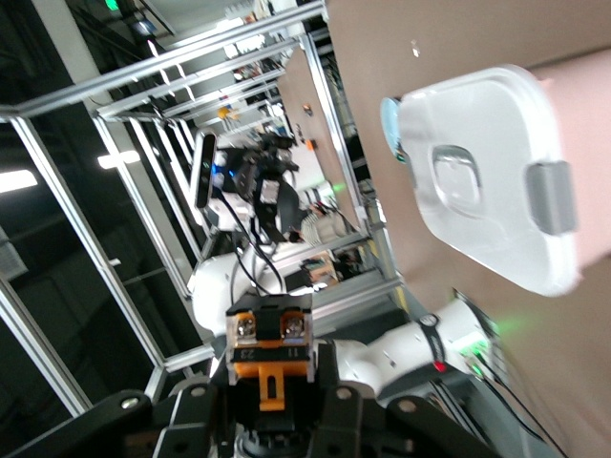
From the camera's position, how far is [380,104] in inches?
43.67

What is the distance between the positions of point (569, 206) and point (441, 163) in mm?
198

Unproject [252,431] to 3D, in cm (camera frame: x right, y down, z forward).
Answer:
(-1.9, 6.9, 12.6)

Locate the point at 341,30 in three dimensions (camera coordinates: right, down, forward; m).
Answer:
(0.111, -0.666, 1.218)

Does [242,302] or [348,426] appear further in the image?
[242,302]

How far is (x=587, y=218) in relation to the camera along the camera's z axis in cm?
33.9

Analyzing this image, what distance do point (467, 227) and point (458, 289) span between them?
0.604 meters

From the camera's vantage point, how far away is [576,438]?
0.709m

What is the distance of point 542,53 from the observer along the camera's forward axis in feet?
1.507

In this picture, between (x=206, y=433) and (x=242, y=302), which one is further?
(x=242, y=302)

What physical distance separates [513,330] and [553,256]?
0.545 m

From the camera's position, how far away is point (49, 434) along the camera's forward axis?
0.098m

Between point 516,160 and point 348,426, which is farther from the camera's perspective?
point 516,160

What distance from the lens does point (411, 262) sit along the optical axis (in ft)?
4.626

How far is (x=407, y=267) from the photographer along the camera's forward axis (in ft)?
4.915

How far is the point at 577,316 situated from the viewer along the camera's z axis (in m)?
0.575

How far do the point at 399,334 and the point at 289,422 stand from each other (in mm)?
927
